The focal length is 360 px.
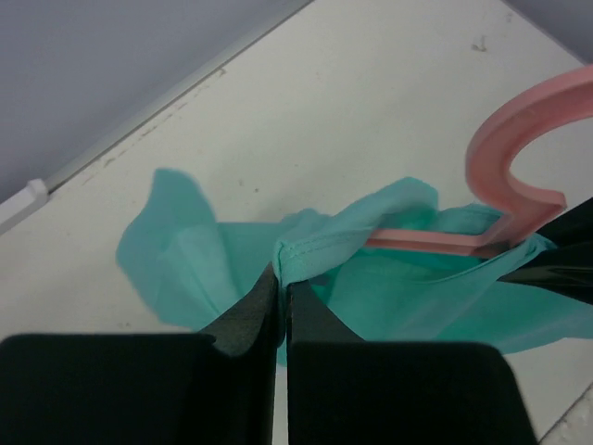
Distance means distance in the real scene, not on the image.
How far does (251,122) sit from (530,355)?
519 millimetres

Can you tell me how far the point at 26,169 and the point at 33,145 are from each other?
0.048 metres

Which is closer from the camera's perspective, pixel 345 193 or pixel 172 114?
pixel 345 193

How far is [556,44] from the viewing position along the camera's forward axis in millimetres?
595

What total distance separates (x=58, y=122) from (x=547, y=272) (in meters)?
0.608

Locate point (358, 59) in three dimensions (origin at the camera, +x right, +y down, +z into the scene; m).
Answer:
(0.093, -0.275, 0.598)

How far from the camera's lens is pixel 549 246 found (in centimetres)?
18.4

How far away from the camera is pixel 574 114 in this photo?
109 mm

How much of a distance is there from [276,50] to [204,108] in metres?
0.158

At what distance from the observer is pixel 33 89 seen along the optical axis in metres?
0.457

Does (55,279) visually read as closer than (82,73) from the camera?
No

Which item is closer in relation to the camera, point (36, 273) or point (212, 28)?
point (36, 273)

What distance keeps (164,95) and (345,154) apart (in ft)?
1.039

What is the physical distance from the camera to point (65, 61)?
45.7cm

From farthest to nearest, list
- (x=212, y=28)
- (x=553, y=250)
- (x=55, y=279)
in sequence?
(x=212, y=28), (x=55, y=279), (x=553, y=250)

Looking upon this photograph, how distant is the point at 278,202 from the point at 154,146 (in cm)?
22.1

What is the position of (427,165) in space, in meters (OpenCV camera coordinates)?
(0.190, -0.091, 0.547)

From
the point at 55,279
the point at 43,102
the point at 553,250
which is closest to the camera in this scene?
the point at 553,250

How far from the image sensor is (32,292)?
51.8 centimetres

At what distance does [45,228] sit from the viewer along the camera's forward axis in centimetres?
54.2

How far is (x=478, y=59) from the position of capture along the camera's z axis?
1.939 feet

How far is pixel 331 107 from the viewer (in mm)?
578

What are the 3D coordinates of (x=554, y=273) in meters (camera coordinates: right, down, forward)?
(0.133, 0.025, 0.188)
